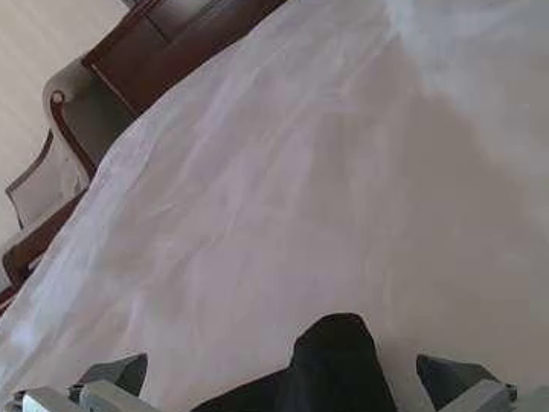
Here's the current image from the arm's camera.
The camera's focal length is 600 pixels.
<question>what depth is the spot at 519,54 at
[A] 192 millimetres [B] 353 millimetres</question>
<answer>[B]</answer>
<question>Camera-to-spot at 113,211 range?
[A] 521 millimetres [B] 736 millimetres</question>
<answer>[B]</answer>
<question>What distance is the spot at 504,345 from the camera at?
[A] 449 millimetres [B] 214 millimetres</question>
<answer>[B]</answer>
